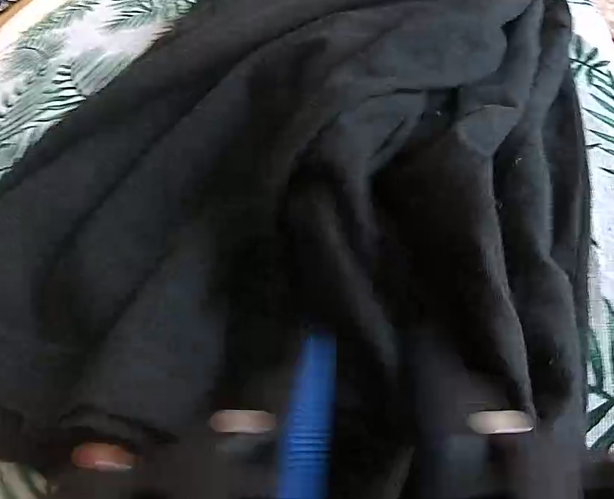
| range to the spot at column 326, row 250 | 118 mm. |
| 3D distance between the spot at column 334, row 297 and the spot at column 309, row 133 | 48 mm. |
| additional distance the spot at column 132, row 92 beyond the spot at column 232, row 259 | 64 mm. |
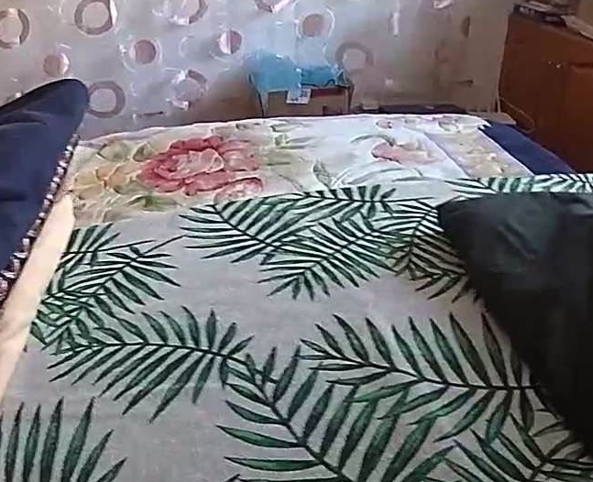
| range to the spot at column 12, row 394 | 254 mm. |
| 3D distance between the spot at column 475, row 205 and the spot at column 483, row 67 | 1970 mm. |
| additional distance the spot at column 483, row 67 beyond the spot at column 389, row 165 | 925 mm. |
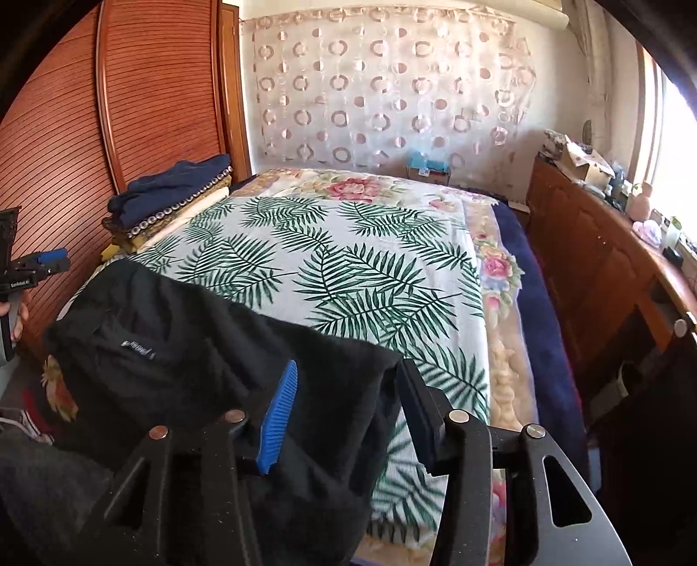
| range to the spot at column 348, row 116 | 1714 mm. |
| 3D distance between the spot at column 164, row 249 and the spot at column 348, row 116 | 1882 mm. |
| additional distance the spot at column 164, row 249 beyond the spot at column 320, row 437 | 215 mm. |
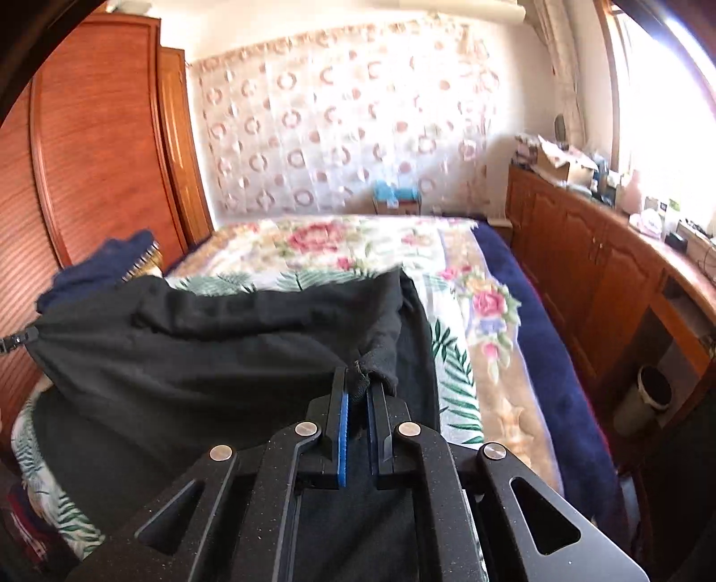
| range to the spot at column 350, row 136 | 1697 mm. |
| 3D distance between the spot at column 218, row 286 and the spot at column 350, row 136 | 1734 mm. |
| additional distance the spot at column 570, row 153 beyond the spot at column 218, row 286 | 653 mm. |
